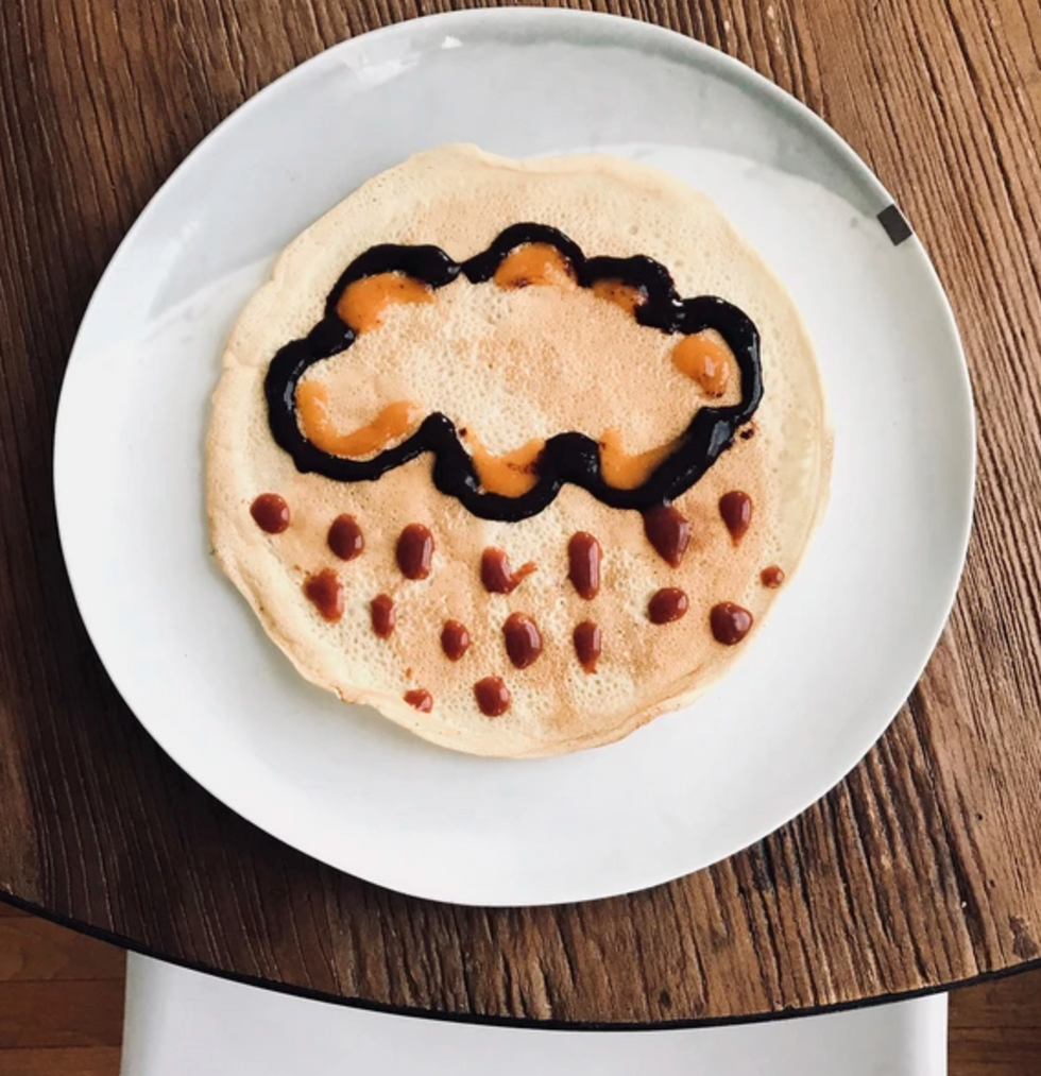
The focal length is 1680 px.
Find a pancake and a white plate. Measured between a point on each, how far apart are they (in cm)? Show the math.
Pancake: pixel (516, 446), depth ~ 49.9 cm
White plate: pixel (358, 751), depth ~ 49.5 cm
Difference across the image ~ 10.1 cm
Depth difference = 49.9 - 49.5 = 0.4 cm
Total distance = sqrt(difference across the image**2 + depth difference**2) = sqrt(10.1**2 + 0.4**2) = 10.1 cm
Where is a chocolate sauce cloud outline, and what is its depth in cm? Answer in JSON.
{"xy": [561, 447], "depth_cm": 49.9}
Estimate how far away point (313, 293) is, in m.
0.50
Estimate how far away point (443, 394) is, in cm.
49.8
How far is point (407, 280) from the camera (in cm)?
49.8
